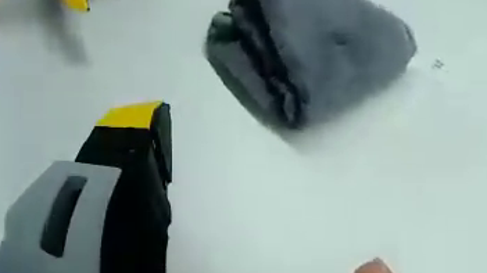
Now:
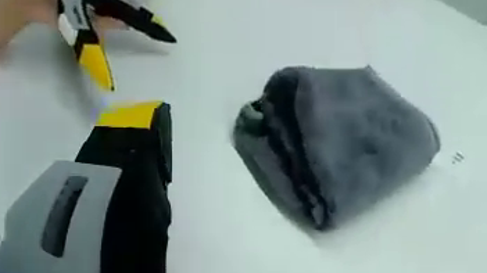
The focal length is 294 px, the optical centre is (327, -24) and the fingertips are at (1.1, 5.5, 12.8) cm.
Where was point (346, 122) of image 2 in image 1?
[313, 17]
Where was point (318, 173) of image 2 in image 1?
[286, 61]
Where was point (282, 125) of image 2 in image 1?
[253, 26]
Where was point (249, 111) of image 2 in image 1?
[219, 18]
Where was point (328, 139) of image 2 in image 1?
[293, 26]
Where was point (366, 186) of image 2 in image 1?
[340, 75]
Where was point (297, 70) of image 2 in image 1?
out of view
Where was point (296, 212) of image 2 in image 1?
[268, 113]
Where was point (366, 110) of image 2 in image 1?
[335, 10]
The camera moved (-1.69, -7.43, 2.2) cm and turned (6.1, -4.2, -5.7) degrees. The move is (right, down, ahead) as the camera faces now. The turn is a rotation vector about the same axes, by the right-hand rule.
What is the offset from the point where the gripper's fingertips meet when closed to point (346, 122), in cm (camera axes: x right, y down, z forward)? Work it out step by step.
Match in image 1: (313, 17)
Lens distortion: too large to triangulate
Estimated depth ~ 26.3 cm
Right of the camera ~ 1.8 cm
Down from the camera ~ 14.4 cm
From the fingertips = (right, down, depth) - fingertips = (1.8, 14.4, 26.3) - (1.1, 5.5, 12.8) = (0.7, 8.9, 13.5) cm
Is that point where the fingertips would close? no
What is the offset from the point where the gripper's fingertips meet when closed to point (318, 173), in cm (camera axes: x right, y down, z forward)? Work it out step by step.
Match in image 1: (286, 61)
Lens distortion: too large to triangulate
Estimated depth ~ 20.5 cm
Right of the camera ~ -0.8 cm
Down from the camera ~ 16.6 cm
From the fingertips = (right, down, depth) - fingertips = (-0.8, 16.6, 20.5) - (1.1, 5.5, 12.8) = (-1.9, 11.1, 7.7) cm
Is that point where the fingertips would close? no
